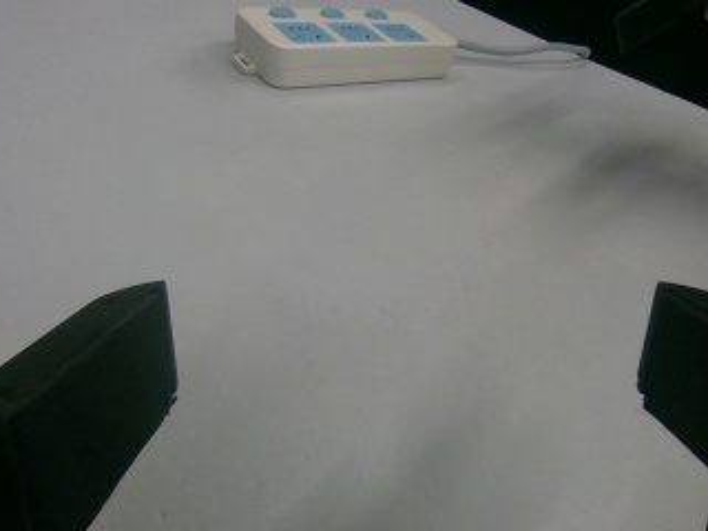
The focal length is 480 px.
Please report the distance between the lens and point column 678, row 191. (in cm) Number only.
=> 33.6
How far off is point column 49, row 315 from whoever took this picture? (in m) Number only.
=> 0.169
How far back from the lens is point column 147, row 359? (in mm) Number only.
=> 80
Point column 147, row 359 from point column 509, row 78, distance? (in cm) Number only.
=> 42.3
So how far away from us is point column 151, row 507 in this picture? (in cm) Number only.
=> 13.3
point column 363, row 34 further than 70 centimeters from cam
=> no
